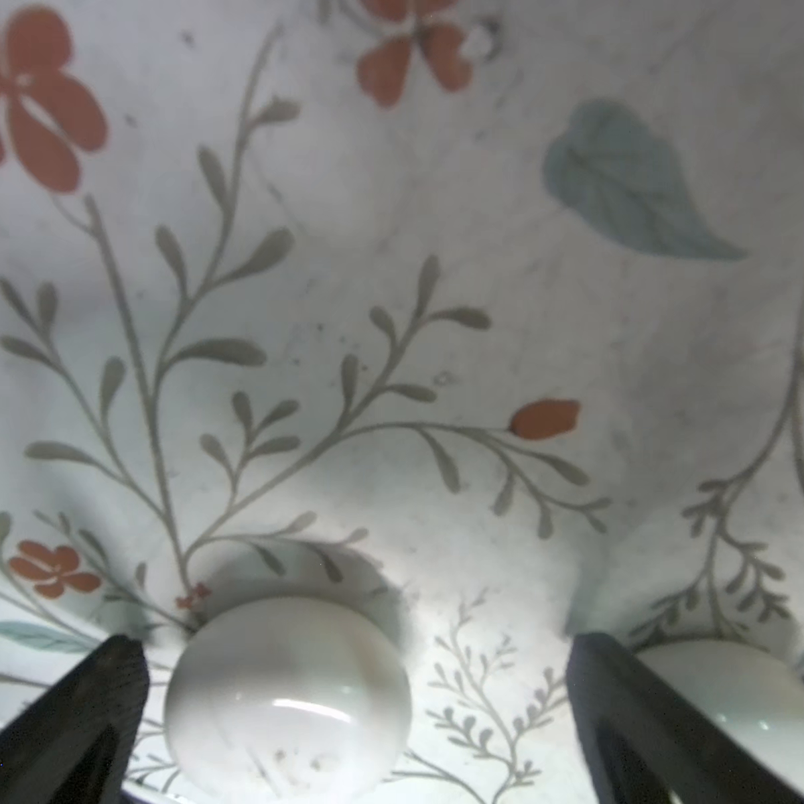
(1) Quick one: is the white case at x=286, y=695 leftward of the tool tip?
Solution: Yes
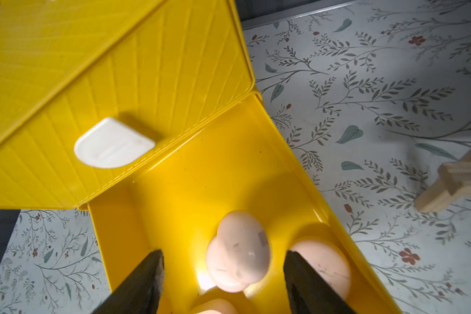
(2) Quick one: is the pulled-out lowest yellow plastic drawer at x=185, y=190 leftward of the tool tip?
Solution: Yes
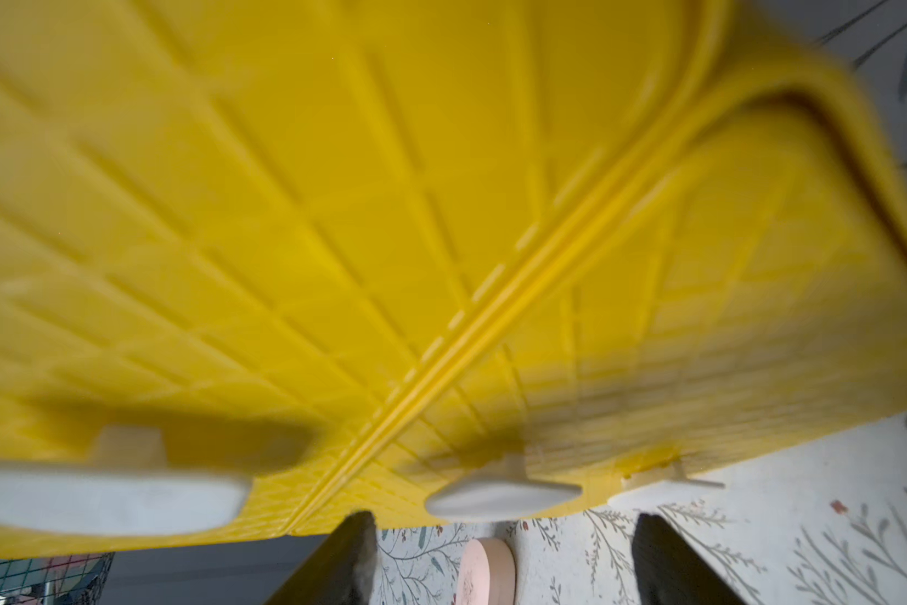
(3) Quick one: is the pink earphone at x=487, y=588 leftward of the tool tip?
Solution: Yes
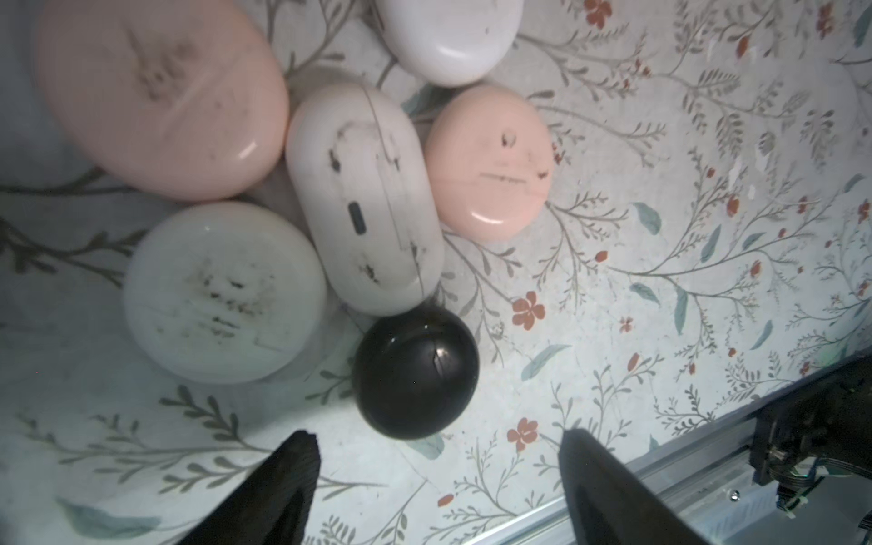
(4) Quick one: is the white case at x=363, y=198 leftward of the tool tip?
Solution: Yes
